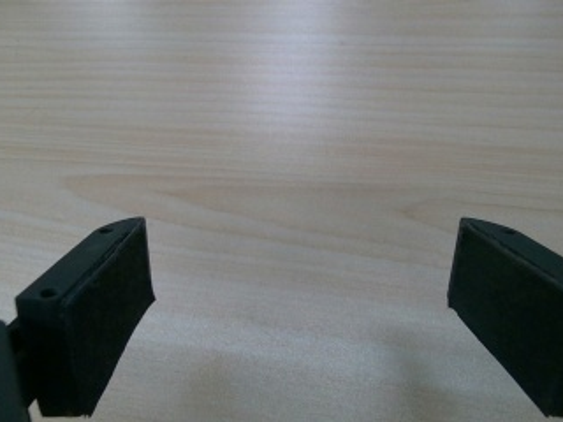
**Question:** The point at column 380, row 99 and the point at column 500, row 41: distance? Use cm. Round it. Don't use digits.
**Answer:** nine centimetres

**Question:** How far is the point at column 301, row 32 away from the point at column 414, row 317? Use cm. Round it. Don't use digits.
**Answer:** eighteen centimetres

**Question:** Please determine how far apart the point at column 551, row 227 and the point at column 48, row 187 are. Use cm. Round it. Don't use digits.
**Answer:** twenty-one centimetres

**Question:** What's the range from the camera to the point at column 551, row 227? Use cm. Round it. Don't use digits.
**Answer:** fifteen centimetres

